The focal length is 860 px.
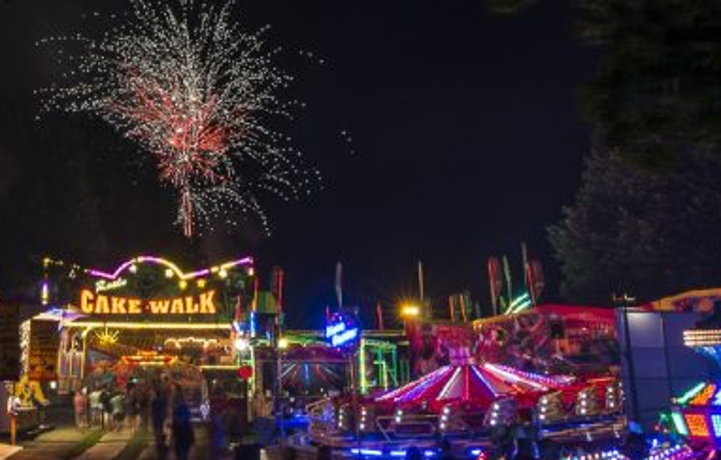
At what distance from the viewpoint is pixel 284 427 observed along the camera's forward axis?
1278 inches

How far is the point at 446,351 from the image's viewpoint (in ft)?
123

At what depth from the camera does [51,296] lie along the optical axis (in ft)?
120

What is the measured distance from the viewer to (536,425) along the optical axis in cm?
2187

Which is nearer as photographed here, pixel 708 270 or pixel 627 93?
pixel 627 93

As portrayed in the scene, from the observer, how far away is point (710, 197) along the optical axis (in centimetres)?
3274

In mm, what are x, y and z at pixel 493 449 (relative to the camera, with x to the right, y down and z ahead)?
(3078, 5073, 19992)

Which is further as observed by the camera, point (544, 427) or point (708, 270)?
point (708, 270)

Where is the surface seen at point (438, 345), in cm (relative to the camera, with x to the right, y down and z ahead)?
(345, 510, 3801)

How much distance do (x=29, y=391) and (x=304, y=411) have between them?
12217mm

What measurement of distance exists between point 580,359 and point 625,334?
12.1m

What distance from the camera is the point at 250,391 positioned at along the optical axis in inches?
1722

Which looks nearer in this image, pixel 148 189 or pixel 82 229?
pixel 82 229

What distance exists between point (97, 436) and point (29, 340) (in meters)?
7.82

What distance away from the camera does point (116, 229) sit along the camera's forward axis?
58.4m

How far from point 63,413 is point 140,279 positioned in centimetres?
717

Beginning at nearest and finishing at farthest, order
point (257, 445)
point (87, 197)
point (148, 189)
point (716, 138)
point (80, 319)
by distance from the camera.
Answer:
point (716, 138), point (257, 445), point (80, 319), point (87, 197), point (148, 189)

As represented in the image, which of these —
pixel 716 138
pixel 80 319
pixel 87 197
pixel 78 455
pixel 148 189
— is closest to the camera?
pixel 716 138

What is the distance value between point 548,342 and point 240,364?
19234mm

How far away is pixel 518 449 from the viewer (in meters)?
16.4

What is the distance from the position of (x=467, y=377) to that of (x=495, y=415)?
4.08 feet

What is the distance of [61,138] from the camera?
44872 mm

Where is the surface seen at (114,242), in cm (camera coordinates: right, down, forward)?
(-1643, 81, 5792)
